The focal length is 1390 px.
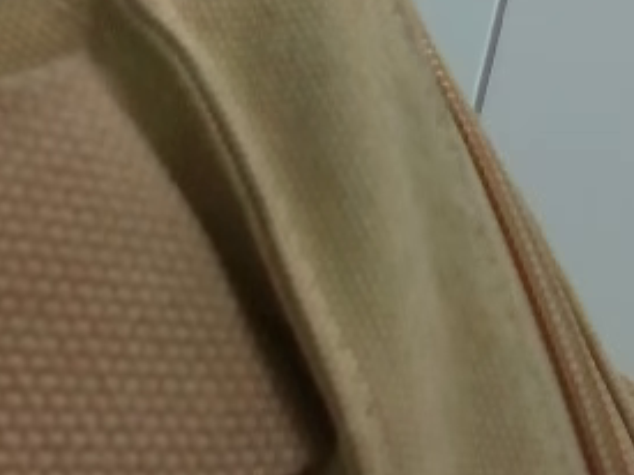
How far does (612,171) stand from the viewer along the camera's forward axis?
42.1 centimetres

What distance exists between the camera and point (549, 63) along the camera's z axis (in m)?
0.45

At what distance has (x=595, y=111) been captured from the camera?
431 mm

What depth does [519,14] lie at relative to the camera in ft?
1.50
